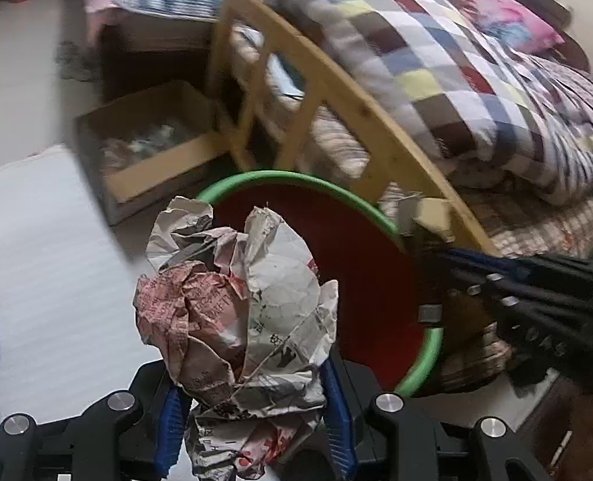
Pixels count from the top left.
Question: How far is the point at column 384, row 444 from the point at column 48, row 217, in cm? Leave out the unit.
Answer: 32.8

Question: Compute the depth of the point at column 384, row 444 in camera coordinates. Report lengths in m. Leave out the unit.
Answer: 0.069

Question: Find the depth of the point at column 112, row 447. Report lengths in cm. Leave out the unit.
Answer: 5.6

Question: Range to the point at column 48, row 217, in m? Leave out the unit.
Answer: 0.272

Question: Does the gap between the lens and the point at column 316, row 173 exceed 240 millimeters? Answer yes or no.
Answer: yes

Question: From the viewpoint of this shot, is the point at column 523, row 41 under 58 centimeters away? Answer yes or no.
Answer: no

